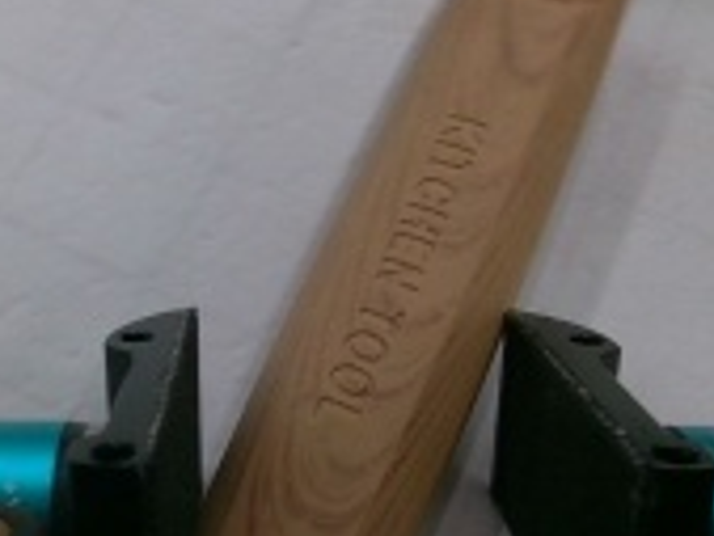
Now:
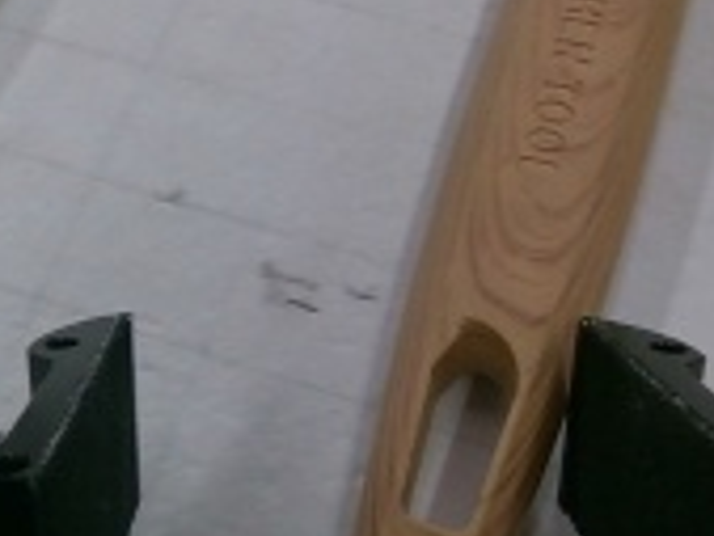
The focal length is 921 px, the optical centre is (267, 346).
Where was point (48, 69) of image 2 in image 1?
out of view
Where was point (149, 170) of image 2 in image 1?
out of view
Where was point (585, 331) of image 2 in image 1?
on the gripper
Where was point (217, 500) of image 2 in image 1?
out of view
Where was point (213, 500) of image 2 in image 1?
out of view
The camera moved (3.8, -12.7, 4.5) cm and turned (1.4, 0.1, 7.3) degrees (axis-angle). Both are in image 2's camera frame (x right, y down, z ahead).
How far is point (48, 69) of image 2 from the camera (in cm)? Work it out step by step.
Match in image 1: out of view, so can't triangulate
Depth ≈ 13.8 cm
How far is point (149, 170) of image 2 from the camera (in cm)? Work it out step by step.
Match in image 1: out of view, so can't triangulate
Depth ≈ 13.1 cm
